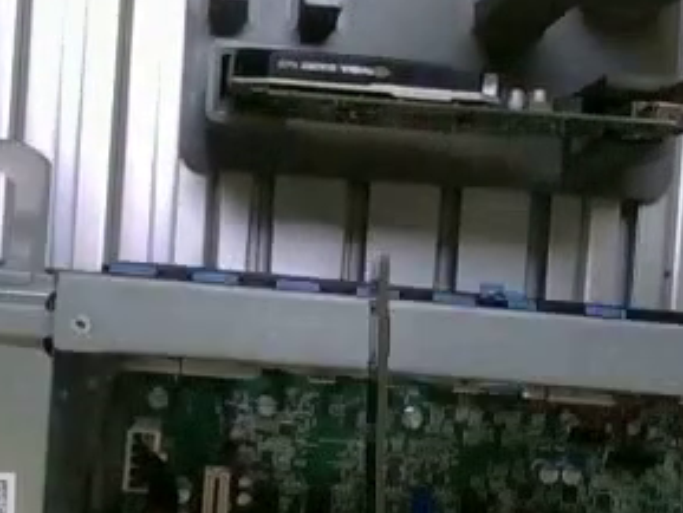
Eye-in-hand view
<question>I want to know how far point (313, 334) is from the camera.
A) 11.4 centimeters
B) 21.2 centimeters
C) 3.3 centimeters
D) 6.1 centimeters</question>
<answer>B)</answer>
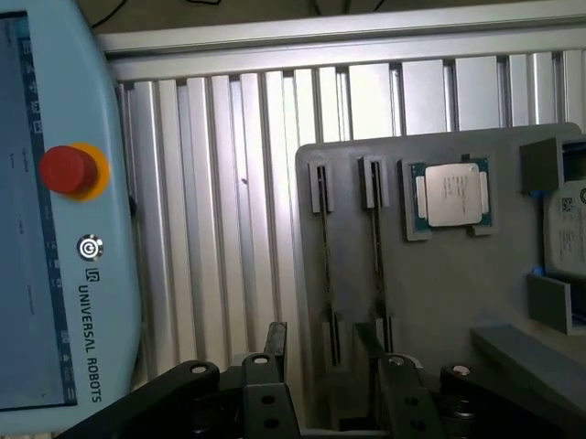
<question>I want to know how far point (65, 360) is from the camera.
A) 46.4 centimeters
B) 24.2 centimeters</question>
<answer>B)</answer>
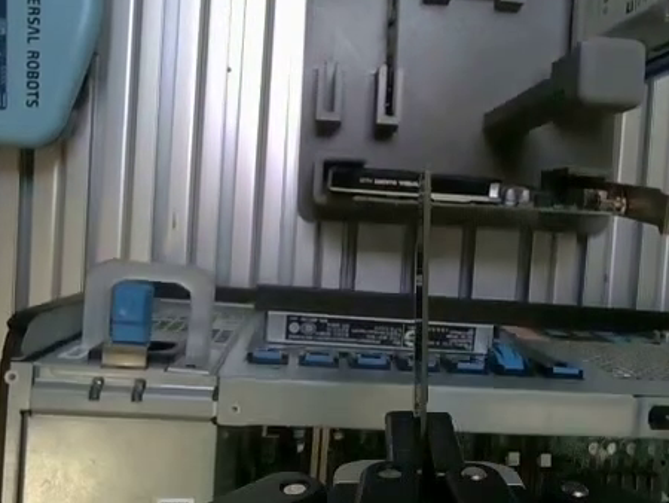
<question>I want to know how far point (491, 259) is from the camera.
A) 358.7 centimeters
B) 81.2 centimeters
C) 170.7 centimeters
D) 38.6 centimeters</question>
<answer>D)</answer>
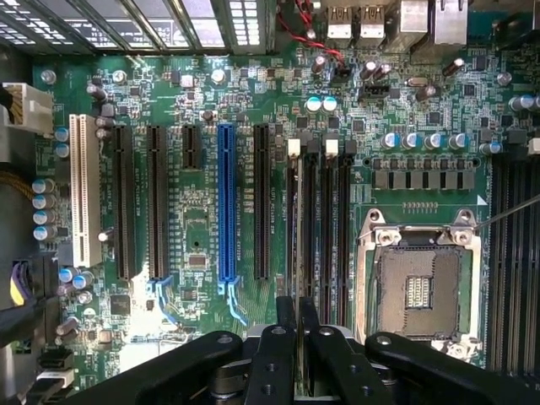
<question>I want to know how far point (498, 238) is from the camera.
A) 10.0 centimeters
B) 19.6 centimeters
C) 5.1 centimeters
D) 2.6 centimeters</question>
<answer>B)</answer>
